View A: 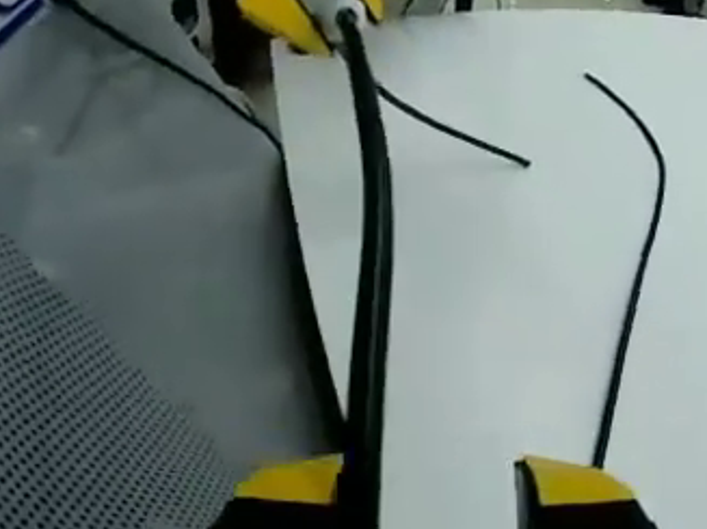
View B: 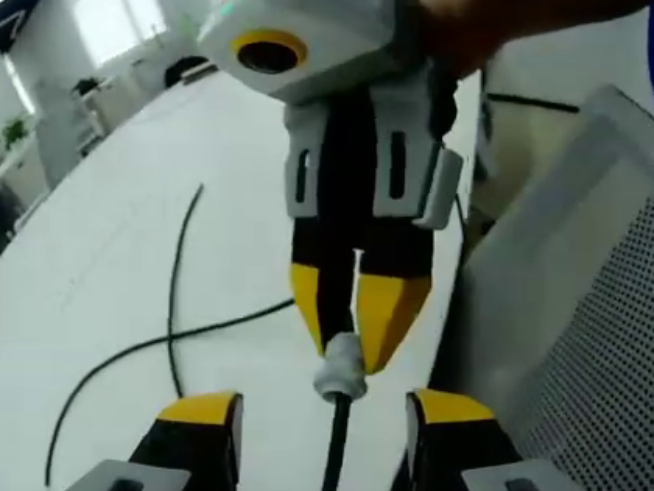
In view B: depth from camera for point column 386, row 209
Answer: ~0.121 meters.
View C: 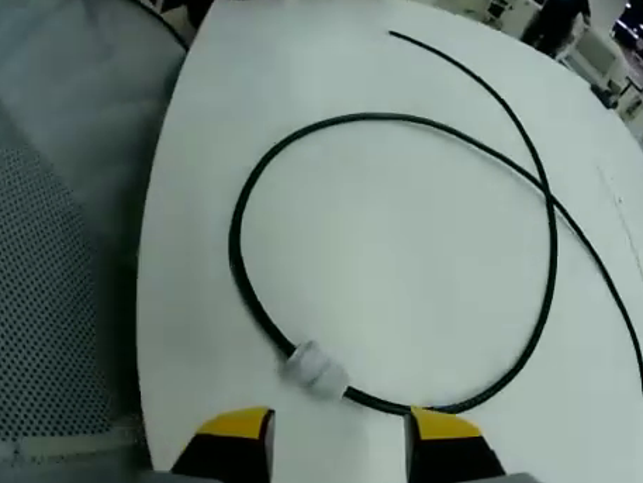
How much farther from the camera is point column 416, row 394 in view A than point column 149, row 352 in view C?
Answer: 0.134 meters.
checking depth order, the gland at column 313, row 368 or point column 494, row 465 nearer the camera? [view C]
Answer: Point column 494, row 465.
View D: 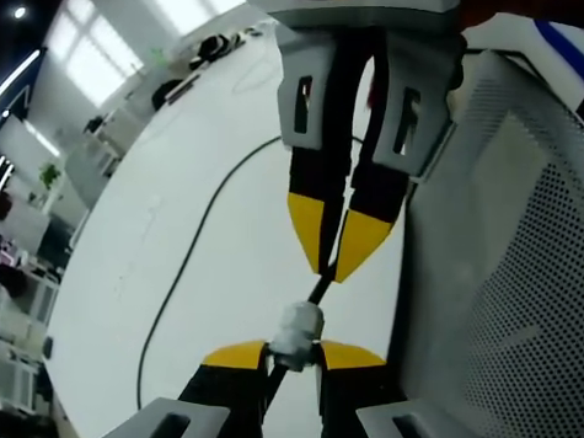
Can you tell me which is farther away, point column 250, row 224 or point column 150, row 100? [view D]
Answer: Point column 150, row 100.
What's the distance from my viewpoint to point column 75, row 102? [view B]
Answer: ~2.078 meters.
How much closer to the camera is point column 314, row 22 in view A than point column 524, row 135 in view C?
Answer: 0.100 meters.
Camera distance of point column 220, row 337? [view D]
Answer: ~0.342 meters.
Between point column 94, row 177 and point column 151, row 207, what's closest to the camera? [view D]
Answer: Point column 151, row 207.
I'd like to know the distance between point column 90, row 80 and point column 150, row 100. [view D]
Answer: ~2.810 meters.
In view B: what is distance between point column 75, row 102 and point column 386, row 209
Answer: ~3.242 meters.
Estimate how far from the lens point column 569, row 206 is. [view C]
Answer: ~0.240 meters.
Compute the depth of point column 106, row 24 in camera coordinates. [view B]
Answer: ~2.437 meters.
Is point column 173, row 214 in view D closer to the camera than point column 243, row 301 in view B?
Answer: No.
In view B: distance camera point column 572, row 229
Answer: ~0.175 meters.
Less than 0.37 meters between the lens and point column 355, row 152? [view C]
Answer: Yes.
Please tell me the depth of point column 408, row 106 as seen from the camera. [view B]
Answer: ~0.115 meters.
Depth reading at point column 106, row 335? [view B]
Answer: ~0.369 meters.
